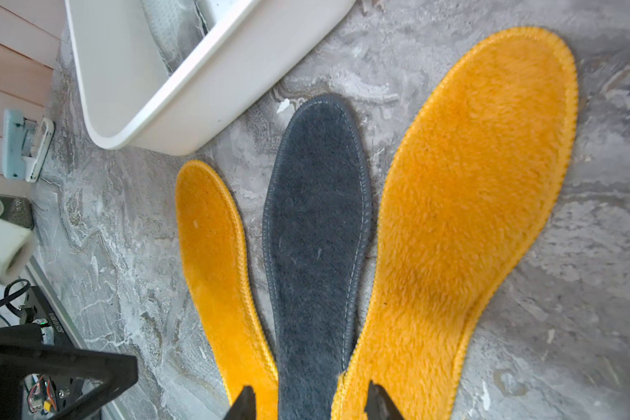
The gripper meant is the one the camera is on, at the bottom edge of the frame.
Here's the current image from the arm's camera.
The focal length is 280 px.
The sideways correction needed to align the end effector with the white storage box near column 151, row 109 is 10.7 cm left.
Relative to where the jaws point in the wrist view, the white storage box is 7.9 cm up.
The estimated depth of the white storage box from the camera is 18.0 cm.
